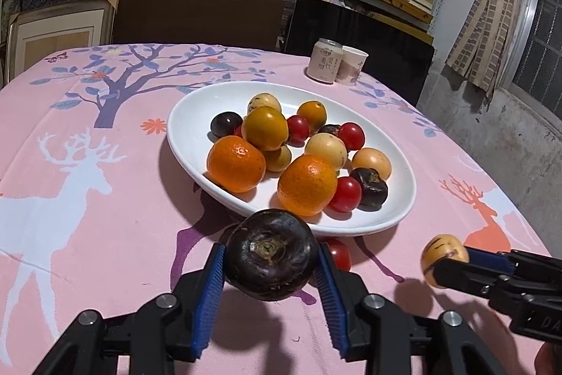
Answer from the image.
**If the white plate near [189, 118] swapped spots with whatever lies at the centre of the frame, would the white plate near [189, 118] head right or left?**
Right.

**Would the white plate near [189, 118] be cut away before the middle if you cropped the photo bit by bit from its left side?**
Yes.

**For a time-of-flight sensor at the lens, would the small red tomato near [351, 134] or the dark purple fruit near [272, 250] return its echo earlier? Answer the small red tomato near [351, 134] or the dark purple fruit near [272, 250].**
The dark purple fruit.

